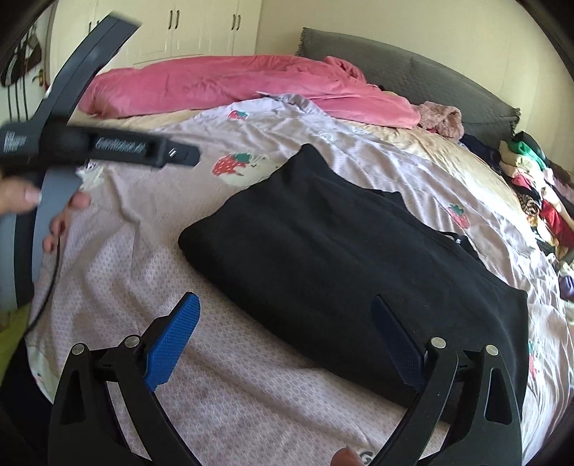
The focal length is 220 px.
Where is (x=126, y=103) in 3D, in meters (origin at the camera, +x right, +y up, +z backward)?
(-0.578, 0.481, -0.534)

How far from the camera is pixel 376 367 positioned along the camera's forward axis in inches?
4.96

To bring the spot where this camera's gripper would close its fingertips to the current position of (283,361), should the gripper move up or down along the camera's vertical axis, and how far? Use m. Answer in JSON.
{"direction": "down", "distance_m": 0.047}

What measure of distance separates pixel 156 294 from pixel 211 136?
332mm

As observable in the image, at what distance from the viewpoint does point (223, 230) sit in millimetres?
180

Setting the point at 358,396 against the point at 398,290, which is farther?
the point at 398,290

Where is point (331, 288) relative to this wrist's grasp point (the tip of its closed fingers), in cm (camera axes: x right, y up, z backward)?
(3.2, -0.2, -2.5)

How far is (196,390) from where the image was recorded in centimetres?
10.9

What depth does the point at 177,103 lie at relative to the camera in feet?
1.959

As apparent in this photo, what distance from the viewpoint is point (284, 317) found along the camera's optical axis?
0.140 m

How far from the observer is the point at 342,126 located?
54.2 centimetres

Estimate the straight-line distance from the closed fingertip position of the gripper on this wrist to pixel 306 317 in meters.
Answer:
0.026

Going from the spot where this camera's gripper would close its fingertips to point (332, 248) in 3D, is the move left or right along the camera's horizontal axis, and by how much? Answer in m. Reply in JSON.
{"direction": "right", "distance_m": 0.039}

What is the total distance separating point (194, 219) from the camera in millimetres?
216

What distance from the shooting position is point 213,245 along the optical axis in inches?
6.66

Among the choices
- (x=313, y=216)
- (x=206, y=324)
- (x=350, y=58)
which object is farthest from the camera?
(x=350, y=58)

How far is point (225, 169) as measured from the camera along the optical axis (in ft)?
0.972

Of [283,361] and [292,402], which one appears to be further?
[283,361]

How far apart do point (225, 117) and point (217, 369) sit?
1.839 feet

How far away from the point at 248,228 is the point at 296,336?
97mm

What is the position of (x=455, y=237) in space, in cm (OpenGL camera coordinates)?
(23.2, -0.2, -23.6)

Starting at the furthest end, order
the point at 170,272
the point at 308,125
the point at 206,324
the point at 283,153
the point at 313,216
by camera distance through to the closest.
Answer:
the point at 308,125 → the point at 283,153 → the point at 313,216 → the point at 170,272 → the point at 206,324

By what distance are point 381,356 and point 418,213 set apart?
24.7cm

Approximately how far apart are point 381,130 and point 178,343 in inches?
34.57

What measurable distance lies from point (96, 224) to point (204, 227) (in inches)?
5.85

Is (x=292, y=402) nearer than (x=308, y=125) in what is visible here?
Yes

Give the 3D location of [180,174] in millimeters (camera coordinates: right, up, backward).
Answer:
(-148, 86, -279)
